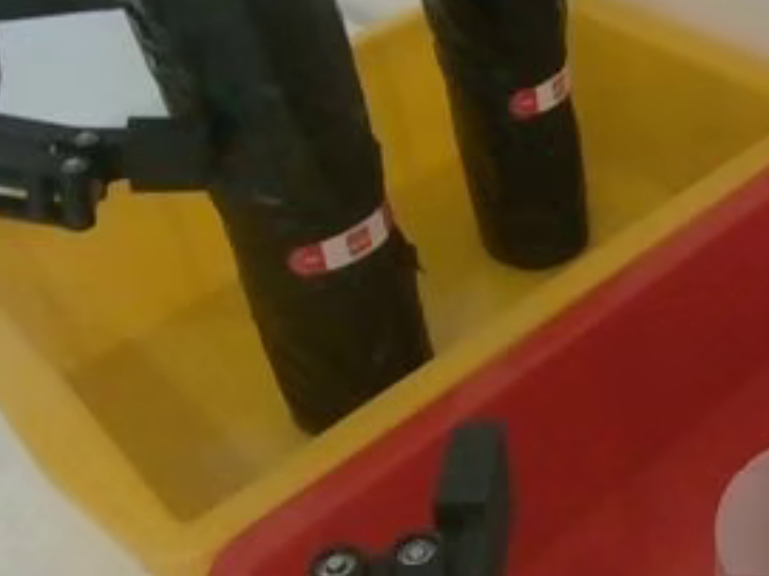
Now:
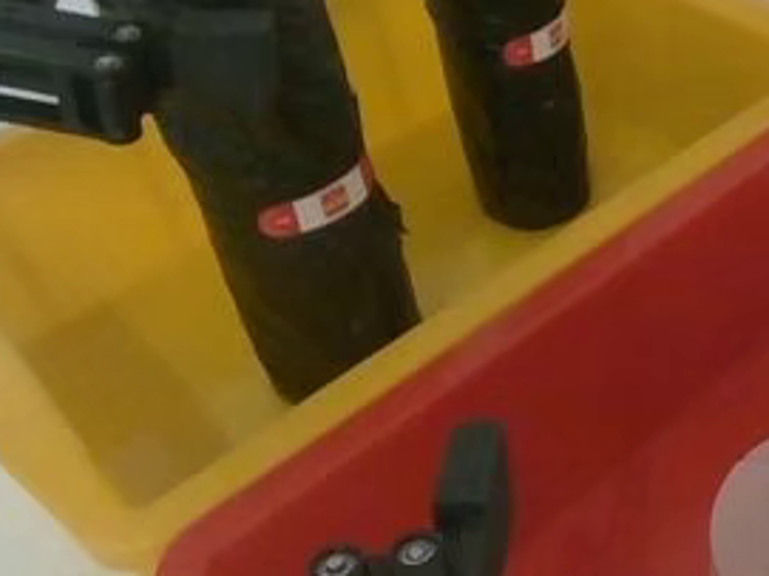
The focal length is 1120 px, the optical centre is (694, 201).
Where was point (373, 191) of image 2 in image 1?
[392, 232]
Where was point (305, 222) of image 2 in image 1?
[331, 261]
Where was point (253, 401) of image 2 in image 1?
[285, 427]
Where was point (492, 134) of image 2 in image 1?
[498, 178]
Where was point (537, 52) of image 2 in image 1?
[541, 103]
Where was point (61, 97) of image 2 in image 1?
moved
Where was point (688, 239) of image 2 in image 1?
[685, 274]
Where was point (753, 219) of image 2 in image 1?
[744, 256]
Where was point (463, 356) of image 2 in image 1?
[482, 382]
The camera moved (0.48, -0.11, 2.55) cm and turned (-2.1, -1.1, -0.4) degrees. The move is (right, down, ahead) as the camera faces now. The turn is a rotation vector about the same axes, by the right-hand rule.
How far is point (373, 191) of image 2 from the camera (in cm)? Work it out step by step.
In image 1: (392, 232)
Lens distortion: small
Without the rotation = (392, 232) rotated by (2.1, 1.1, 0.4) degrees = (415, 189)
Disparity in x = 415 − 373 = 42 px
Pixels from centre = 415 − 694 = -279 px
Depth = (focal length × move right − pixels from centre × move ahead) / disparity = (1120 × 0.48 − (-279) × 2.55) / 42 = (537.6 − (-711.45)) / 42 = 1249.05 / 42 = 29.7 cm
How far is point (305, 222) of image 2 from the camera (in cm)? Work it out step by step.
In image 1: (331, 261)
Lens distortion: small
Without the rotation = (331, 261) rotated by (2.1, 1.1, 0.4) degrees = (355, 217)
Disparity in x = 355 − 305 = 50 px
Pixels from centre = 355 − 694 = -339 px
Depth = (focal length × move right − pixels from centre × move ahead) / disparity = (1120 × 0.48 − (-339) × 2.55) / 50 = (537.6 − (-864.45)) / 50 = 1402.05 / 50 = 28.0 cm
